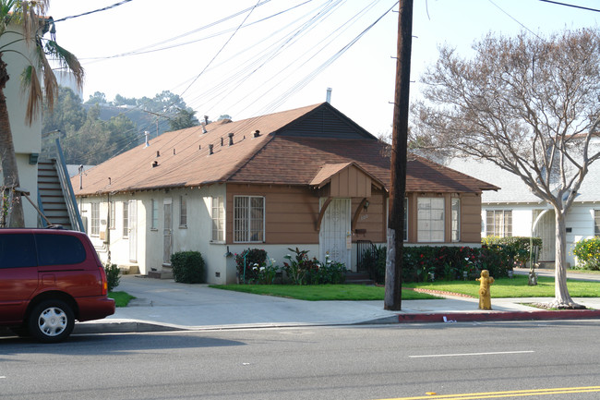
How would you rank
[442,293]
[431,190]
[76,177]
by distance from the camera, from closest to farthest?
[442,293]
[431,190]
[76,177]

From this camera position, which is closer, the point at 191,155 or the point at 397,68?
the point at 397,68

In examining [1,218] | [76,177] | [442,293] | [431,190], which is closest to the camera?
[1,218]

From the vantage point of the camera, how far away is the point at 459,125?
19.2 meters

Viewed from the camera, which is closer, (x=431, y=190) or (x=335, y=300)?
(x=335, y=300)

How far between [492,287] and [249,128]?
1229 centimetres

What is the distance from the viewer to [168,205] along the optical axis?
28.0 metres

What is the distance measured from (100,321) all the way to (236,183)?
962 centimetres

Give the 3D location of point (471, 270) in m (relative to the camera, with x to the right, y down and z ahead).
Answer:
(5.95, 2.44, 26.19)

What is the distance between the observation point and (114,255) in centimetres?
3341

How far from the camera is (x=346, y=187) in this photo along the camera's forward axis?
23781 mm

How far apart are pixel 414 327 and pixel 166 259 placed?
14352 millimetres

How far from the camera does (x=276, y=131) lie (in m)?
27.2

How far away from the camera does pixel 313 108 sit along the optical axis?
1099 inches

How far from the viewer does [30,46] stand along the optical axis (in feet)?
63.9

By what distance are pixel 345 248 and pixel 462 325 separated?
31.5ft

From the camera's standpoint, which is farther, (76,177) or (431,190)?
(76,177)

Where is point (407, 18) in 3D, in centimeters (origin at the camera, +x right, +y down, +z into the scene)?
(243, -409, 1703)

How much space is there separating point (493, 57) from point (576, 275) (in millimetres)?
14848

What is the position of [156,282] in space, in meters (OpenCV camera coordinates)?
(-4.75, 2.72, 24.95)

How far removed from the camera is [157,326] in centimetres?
1436

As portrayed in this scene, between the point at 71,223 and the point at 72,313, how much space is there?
30.1 feet

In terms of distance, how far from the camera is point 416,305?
60.4ft
